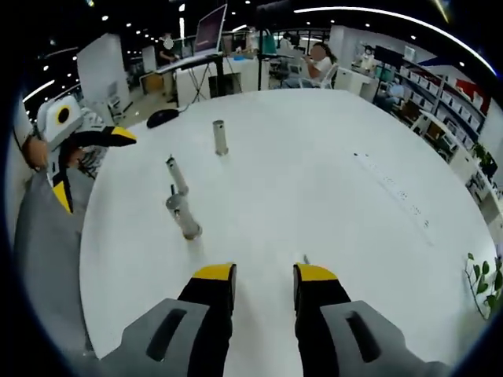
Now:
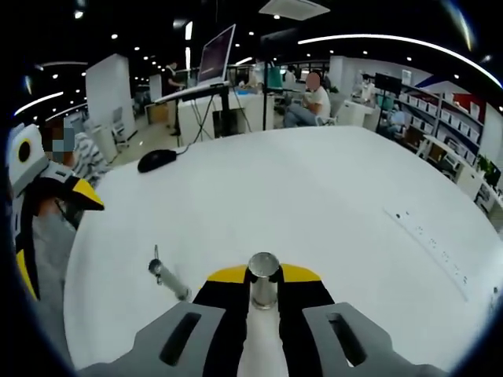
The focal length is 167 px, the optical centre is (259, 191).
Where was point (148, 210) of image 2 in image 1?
[159, 152]
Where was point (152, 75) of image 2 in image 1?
[145, 47]
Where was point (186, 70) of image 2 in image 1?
[180, 39]
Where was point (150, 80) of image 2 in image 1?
[143, 52]
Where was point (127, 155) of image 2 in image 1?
[124, 126]
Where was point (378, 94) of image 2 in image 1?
[378, 66]
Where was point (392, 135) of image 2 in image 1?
[390, 106]
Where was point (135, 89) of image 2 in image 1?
[128, 63]
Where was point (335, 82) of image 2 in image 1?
[335, 51]
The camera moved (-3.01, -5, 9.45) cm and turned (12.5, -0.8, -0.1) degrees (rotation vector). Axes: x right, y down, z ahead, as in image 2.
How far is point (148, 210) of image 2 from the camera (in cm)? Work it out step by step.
Match in image 1: (159, 152)
Lens distortion: too large to triangulate
Estimated depth ≈ 24.0 cm
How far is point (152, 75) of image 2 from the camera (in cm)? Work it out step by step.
Match in image 1: (145, 47)
Lens distortion: too large to triangulate
Estimated depth ≈ 344.4 cm
